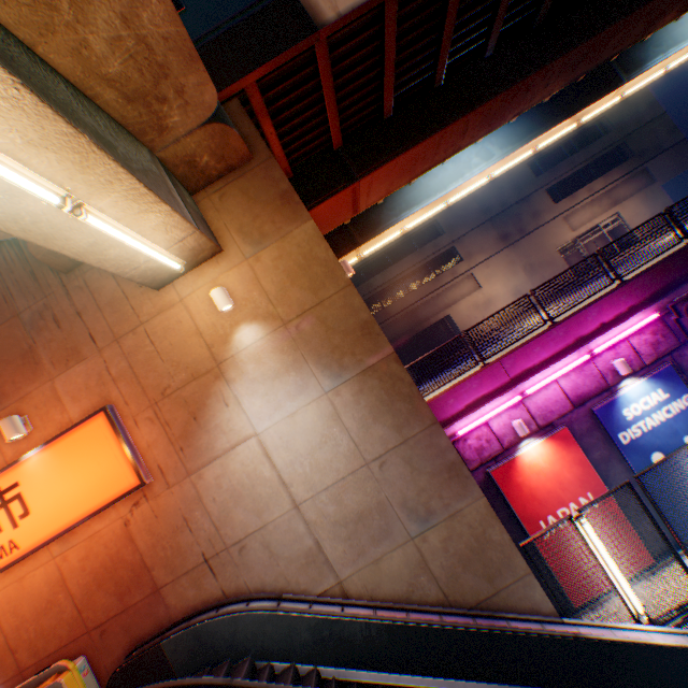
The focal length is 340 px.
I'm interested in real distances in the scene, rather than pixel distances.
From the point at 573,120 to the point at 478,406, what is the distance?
1527 cm

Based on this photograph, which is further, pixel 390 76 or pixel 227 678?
pixel 390 76

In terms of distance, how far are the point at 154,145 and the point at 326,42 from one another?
4521 mm

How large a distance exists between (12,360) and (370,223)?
13.2m

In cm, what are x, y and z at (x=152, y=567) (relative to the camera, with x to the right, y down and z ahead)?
(-356, 414, 639)

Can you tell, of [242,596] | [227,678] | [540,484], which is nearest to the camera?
[227,678]

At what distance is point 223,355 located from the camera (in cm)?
660

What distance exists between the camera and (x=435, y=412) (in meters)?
10.4

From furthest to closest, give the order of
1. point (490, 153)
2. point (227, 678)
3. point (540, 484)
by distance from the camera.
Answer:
1. point (490, 153)
2. point (540, 484)
3. point (227, 678)

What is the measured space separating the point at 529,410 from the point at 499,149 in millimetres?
12182

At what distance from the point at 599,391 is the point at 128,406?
12.2 metres

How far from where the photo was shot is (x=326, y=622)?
5656 millimetres

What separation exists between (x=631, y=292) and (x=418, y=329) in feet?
68.7

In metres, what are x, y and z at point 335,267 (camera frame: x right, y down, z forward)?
(-0.15, -1.47, 6.59)

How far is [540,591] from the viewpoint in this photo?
5.96m

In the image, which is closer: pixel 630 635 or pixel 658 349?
pixel 630 635

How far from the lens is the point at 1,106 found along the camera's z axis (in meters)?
2.83

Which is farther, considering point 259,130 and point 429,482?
point 259,130

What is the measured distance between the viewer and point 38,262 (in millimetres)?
6961

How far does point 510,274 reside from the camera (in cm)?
3106

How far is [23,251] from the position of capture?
7.00 meters

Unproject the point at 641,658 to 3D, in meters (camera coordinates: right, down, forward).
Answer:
(4.62, 4.88, 5.34)

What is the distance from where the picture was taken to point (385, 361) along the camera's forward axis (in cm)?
640
